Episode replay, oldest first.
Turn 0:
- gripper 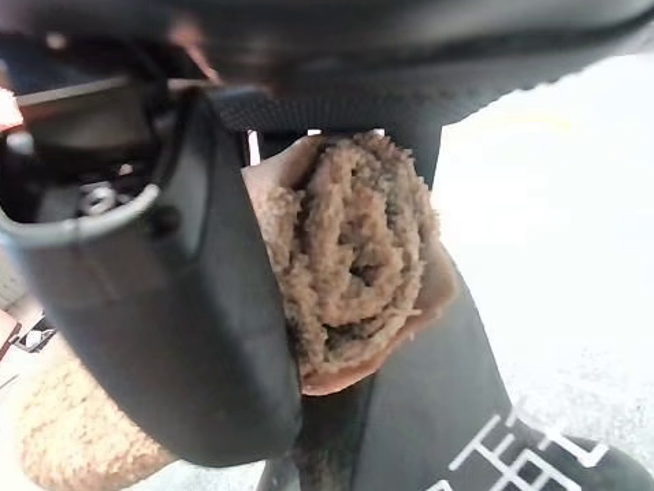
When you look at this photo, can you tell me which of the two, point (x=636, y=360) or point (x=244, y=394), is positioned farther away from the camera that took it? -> point (x=636, y=360)
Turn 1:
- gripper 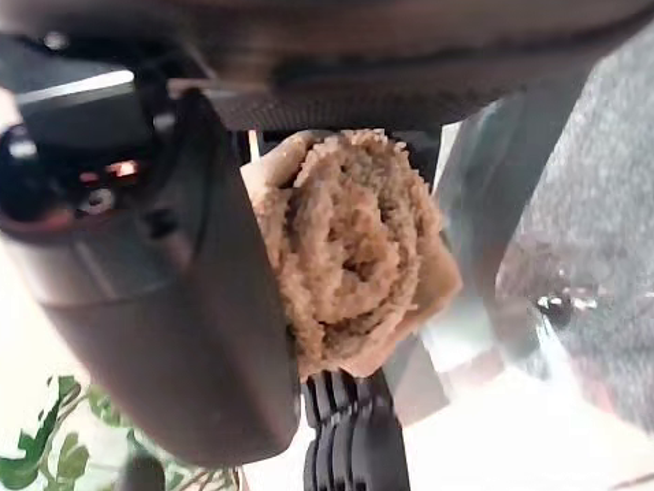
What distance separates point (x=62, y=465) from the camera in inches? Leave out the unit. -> 45.7
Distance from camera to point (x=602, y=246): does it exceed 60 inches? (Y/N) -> N
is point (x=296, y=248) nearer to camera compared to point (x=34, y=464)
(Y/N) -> Y
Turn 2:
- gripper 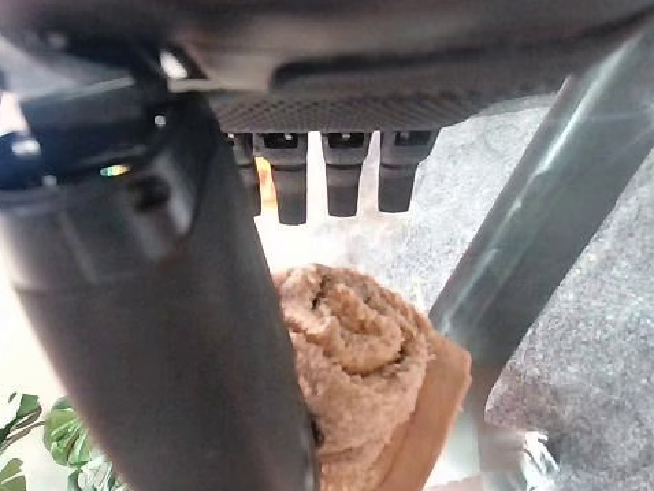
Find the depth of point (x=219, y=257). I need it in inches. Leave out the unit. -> 2.6
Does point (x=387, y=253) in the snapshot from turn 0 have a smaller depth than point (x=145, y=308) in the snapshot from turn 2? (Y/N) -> N
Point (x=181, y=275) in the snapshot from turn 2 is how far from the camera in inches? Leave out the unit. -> 2.4
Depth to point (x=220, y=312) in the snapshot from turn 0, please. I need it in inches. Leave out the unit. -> 2.5
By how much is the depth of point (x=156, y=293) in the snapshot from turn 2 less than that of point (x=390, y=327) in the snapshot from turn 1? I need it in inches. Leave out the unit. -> 1.2
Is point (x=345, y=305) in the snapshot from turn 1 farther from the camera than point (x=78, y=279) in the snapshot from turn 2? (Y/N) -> Y
